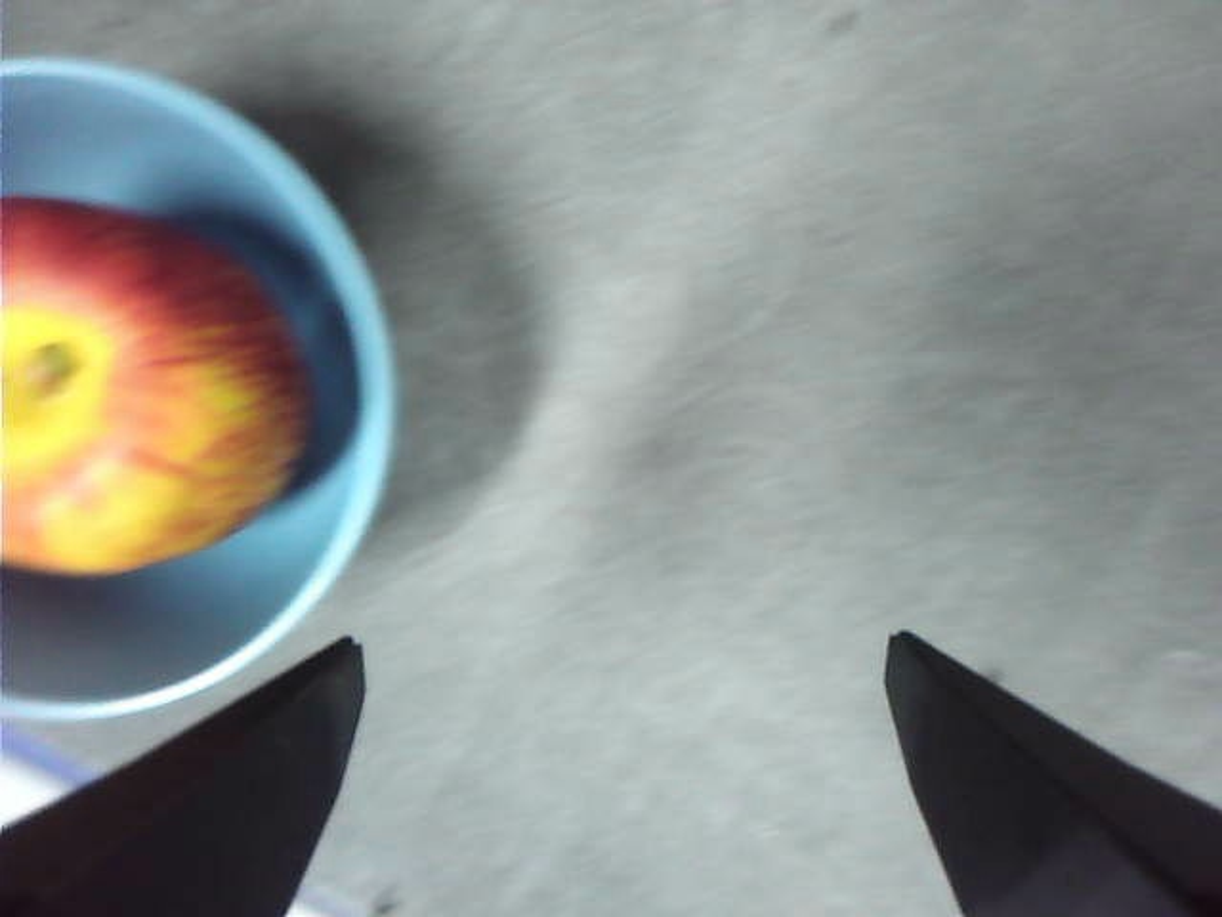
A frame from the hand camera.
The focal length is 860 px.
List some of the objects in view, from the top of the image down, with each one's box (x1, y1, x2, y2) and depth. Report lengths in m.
1. blue bowl: [0, 59, 395, 720], 0.181 m
2. red yellow apple: [0, 197, 309, 575], 0.148 m

